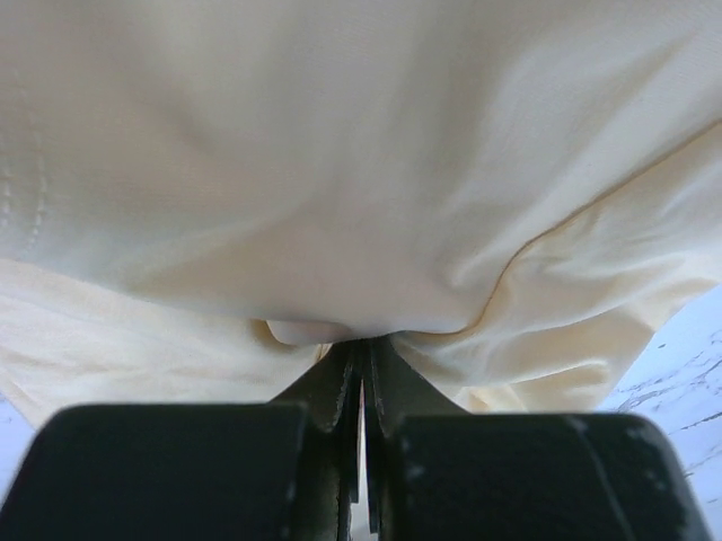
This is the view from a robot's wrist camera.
fingertips—the pale yellow t-shirt seen at (339, 147) distance? Say it as you would aloud.
Seven centimetres.

